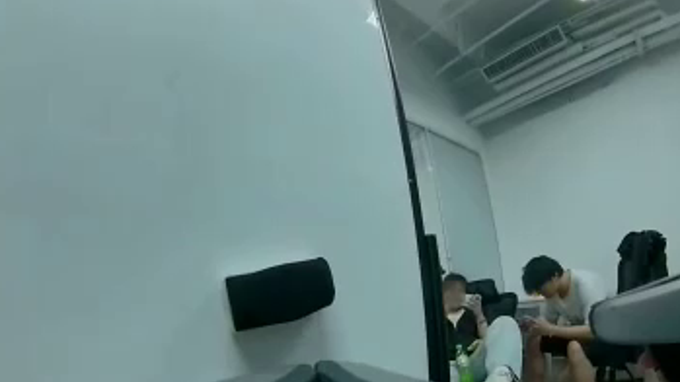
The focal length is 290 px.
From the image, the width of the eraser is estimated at 5.6 cm.
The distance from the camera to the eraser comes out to 27.0 cm.
